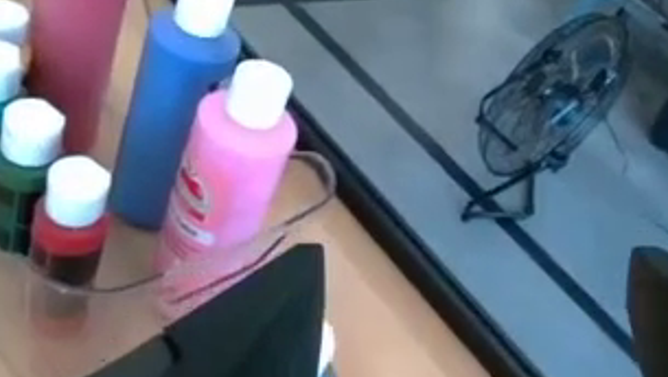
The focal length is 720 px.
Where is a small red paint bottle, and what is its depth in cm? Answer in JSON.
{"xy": [73, 222], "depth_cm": 33.1}
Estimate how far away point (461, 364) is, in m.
0.479
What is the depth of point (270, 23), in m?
2.330
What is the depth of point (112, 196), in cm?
44.3
